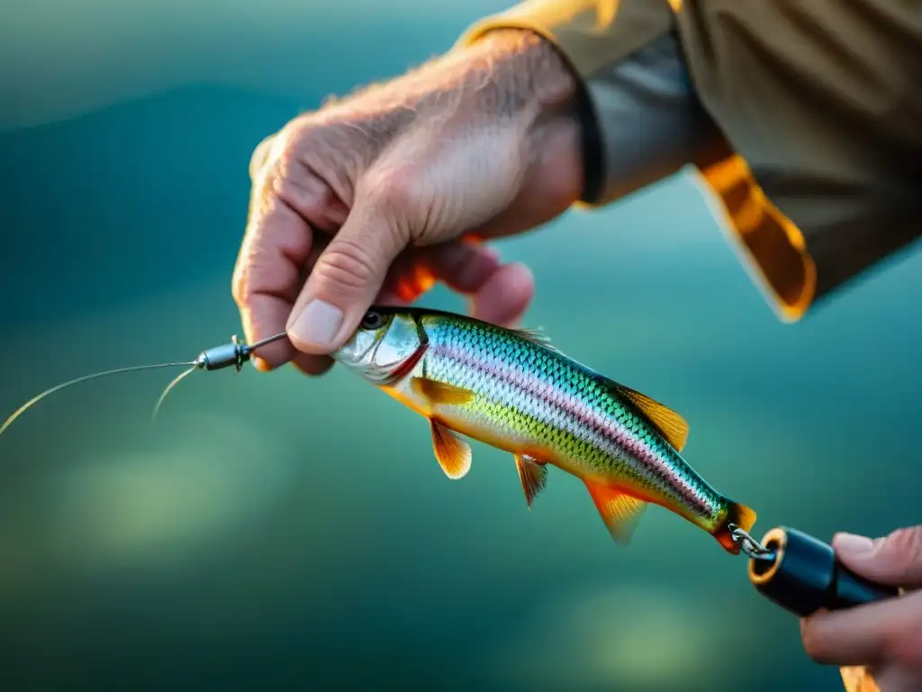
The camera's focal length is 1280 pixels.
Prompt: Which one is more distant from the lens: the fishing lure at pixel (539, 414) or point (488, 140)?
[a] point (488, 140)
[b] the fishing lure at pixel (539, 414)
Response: a

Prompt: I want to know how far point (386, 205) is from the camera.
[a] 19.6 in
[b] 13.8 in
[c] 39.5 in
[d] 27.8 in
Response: a

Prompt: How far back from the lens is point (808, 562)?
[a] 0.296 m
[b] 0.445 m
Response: b

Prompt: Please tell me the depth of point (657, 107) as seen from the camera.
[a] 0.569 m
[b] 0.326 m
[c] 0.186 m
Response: a

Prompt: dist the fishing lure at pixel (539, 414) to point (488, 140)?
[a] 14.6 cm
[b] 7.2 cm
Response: a

